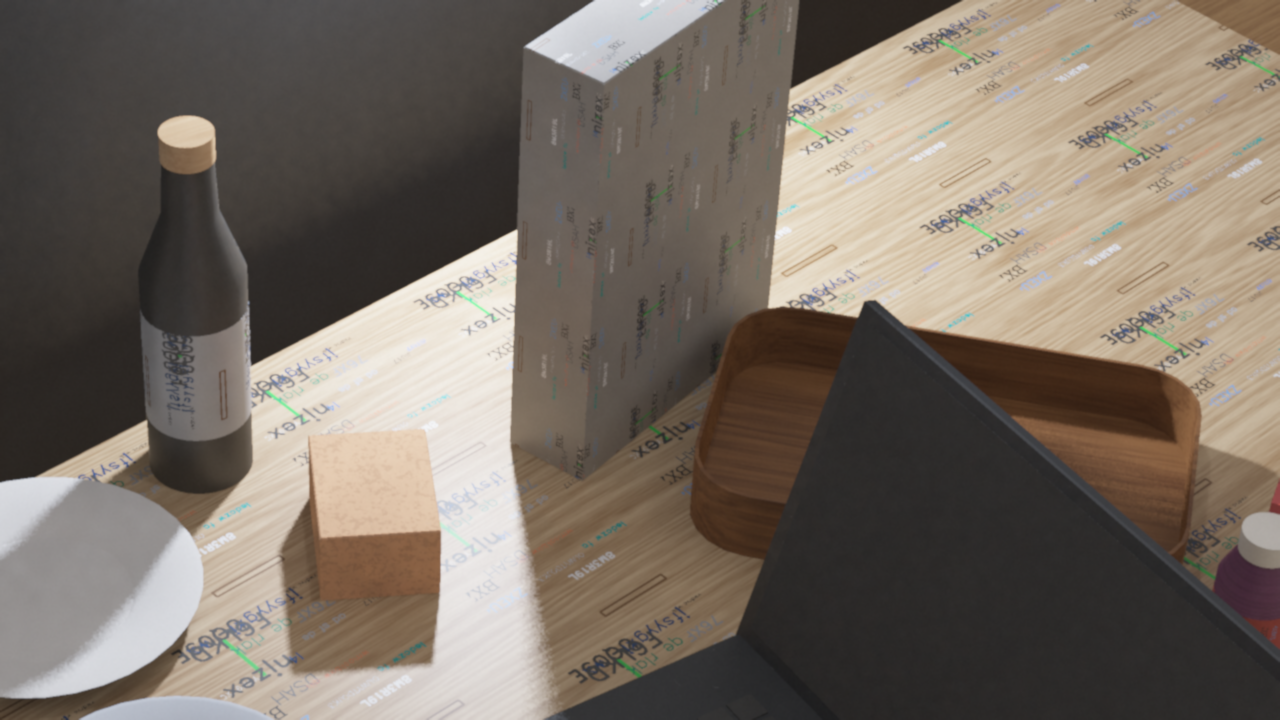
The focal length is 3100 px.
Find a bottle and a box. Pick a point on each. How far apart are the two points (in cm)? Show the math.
Bottle: pixel (195, 324), depth ≈ 170.4 cm
Box: pixel (641, 211), depth ≈ 172.8 cm
Gap in the image plane ≈ 25.3 cm
Depth gap = 172.8 - 170.4 = 2.4 cm
Total distance = √(gap in the image plane² + depth gap²) = √(25.3² + 2.4²) = 25.4 cm
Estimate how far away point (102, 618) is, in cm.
169.1
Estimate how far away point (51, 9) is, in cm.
171.1
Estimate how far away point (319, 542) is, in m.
1.692
